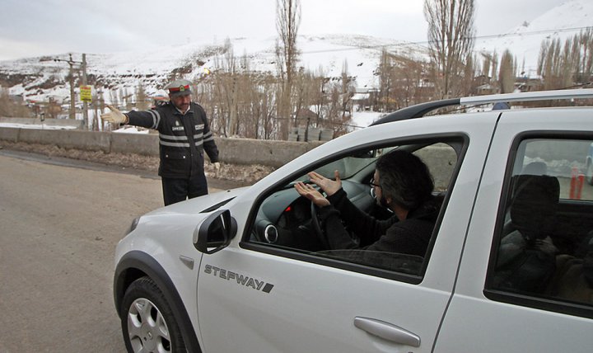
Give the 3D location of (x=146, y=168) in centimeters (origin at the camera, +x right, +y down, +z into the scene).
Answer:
(-417, -22, 1012)

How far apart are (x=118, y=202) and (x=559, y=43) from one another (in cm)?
3753

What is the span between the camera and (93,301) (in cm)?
331

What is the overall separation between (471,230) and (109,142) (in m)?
12.6

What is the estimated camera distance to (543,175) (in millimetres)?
1260

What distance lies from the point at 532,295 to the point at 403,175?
0.85m

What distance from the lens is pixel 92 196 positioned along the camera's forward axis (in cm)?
697

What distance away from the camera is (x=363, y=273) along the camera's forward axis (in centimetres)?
142

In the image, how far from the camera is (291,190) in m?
2.48

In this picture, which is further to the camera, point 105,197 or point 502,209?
point 105,197

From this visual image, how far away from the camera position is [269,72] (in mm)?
23719

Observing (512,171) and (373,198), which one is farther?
(373,198)

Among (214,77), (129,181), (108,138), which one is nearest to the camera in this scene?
(129,181)

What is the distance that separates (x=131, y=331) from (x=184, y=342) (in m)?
0.54

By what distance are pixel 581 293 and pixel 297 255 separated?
1.01 metres

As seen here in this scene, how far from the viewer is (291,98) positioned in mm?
20781

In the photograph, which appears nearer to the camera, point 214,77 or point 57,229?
point 57,229

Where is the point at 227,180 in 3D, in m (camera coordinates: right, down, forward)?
(-1.60, 0.09, 8.51)

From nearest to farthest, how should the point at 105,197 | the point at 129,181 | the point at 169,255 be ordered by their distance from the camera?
the point at 169,255, the point at 105,197, the point at 129,181

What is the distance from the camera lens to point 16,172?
9.43m

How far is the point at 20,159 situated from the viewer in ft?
38.9

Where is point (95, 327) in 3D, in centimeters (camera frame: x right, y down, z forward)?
(-162, 121, 294)

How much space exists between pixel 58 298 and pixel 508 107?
3.85 metres
